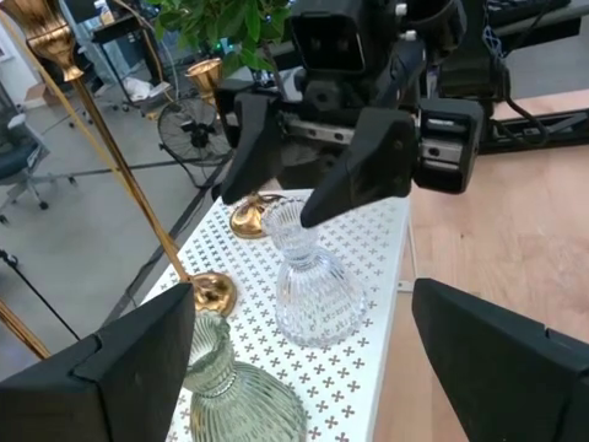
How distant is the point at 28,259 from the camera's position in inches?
97.60

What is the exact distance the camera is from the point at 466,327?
85mm

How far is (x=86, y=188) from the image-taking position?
3.153 m

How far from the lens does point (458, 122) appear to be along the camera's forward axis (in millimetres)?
218

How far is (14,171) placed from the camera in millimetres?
2936

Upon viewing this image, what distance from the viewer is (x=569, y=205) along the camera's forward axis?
507mm

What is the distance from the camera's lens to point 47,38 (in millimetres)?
195

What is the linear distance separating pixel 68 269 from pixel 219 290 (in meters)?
2.349

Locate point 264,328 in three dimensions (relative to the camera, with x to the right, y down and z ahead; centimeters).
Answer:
(-2.3, 8.0, 29.3)

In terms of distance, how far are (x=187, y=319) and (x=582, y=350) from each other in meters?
0.078

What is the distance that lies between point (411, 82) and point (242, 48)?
0.244m

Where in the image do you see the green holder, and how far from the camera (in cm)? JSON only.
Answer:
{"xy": [237, 393], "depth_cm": 19.9}

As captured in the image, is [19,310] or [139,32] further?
[139,32]

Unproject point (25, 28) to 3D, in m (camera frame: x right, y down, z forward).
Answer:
(-0.136, -0.097, 0.189)

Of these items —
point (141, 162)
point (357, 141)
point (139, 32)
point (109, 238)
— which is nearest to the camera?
point (357, 141)

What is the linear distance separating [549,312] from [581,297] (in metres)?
0.035

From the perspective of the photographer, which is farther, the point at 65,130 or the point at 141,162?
the point at 65,130

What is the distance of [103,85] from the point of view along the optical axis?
4.672 m
